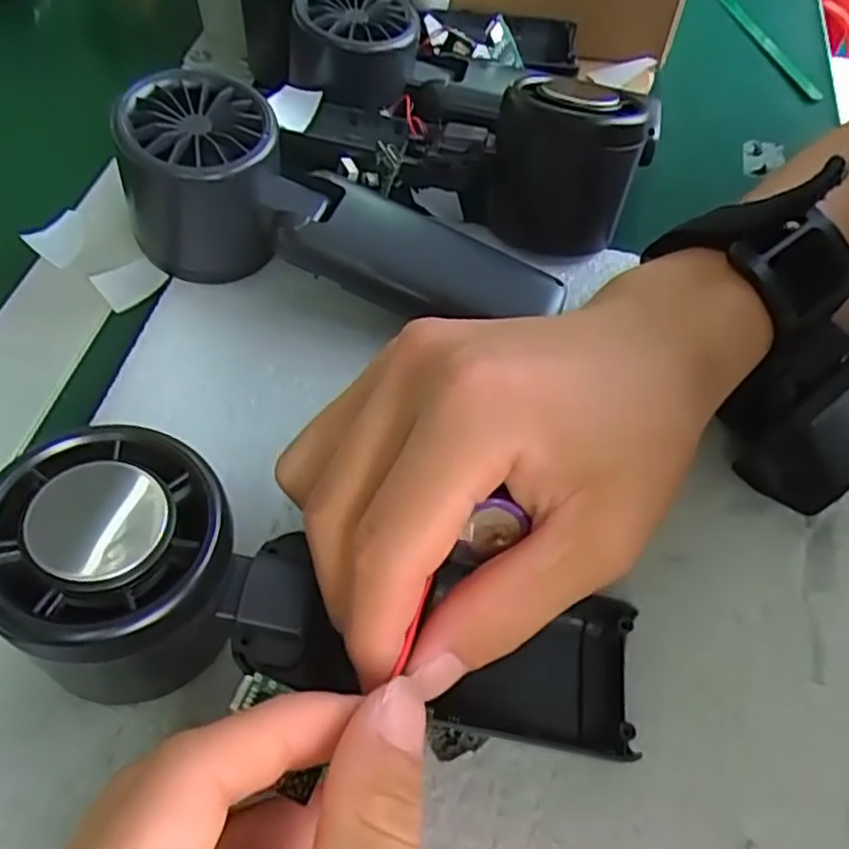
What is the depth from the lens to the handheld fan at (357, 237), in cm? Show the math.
Edge pixels: (158, 72), (545, 314)
Actual size parallel to the image plane ≈ 16.8 cm
Apparent size = √((545 - 158)² + (314 - 72)²) = 456 px
Focal length ≈ 710 px
Distance = focal length × actual size / apparent size = 710 × 16.8 / 456 = 26.2 cm
